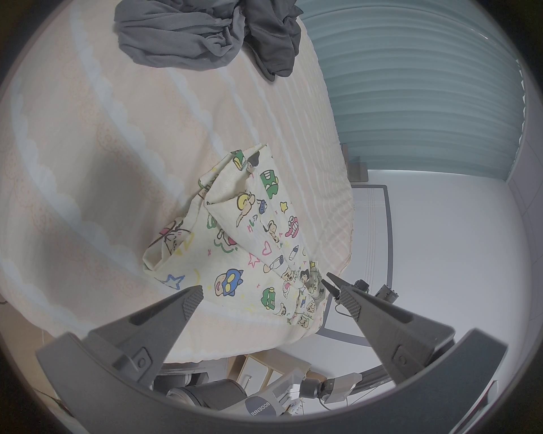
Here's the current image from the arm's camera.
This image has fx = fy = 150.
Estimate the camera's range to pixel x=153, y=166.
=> About 104 mm
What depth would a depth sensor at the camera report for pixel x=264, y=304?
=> About 243 mm
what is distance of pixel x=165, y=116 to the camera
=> About 105 mm
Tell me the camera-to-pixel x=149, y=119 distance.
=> About 92 mm
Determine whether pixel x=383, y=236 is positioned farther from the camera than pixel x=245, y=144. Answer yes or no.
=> Yes
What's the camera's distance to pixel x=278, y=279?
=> About 286 mm
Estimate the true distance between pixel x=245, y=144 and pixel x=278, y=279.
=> About 254 mm
